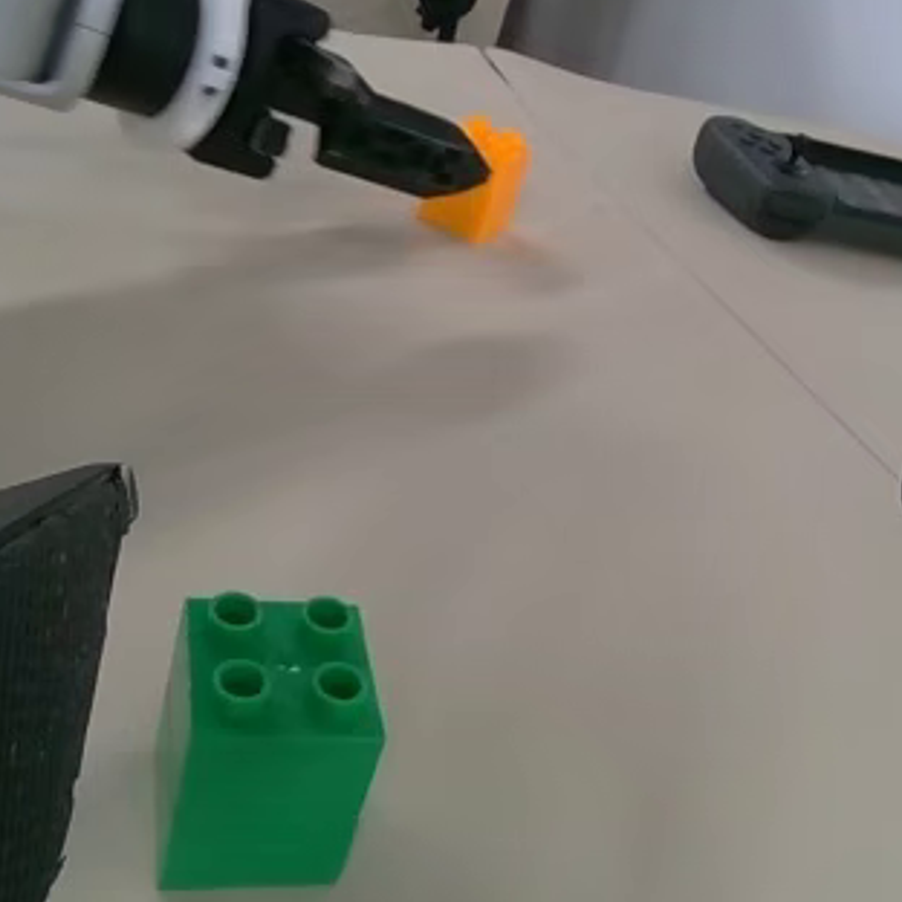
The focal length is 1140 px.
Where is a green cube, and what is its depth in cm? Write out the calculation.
Location: (267, 738)
Edges: (269, 885), (276, 599)
Apparent span = √((276 - 269)² + (885 - 599)²) = 286 px
Physical span ≈ 4.9 cm
Distance from the camera = focal length · physical span / apparent span = 1140 · 4.9 / 286 = 19.5 cm
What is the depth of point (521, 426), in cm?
35.4
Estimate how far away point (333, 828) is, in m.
0.194
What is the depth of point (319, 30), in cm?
37.4
